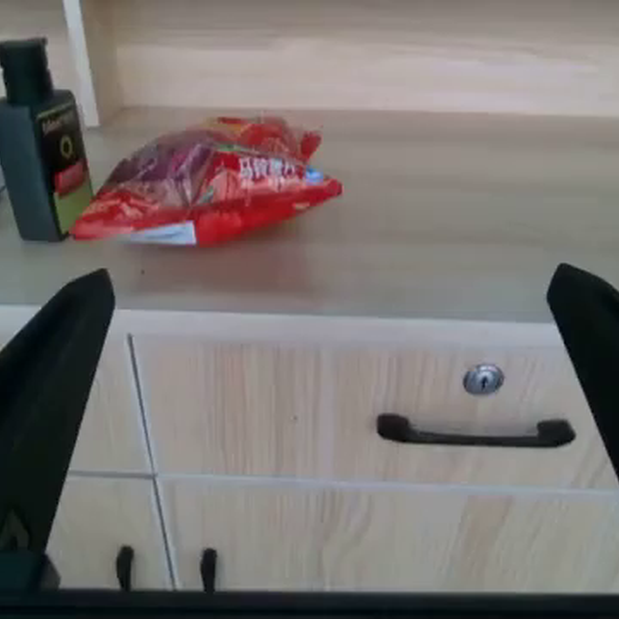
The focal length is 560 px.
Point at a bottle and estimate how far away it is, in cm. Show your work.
Position in the image: (33, 114)
Edge pixels: (14, 40), (63, 236)
Apparent size = √((63 − 14)² + (236 − 40)²) = 202 px
Physical size ≈ 13.0 cm
Distance = focal length × physical size / apparent size = 560 × 13.0 / 202 = 36.0 cm
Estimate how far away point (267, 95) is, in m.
0.703
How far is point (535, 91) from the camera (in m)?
0.664
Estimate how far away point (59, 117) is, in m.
0.384
